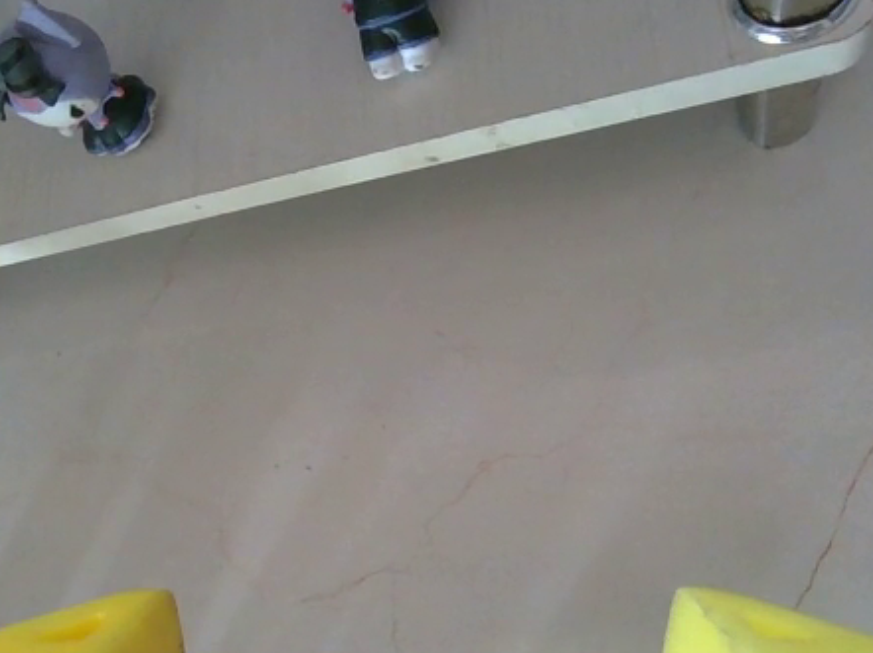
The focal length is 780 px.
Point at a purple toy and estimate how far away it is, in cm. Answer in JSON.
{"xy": [46, 66], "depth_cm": 22.6}
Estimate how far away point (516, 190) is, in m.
0.286
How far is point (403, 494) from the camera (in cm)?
27.5
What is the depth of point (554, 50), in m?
0.219
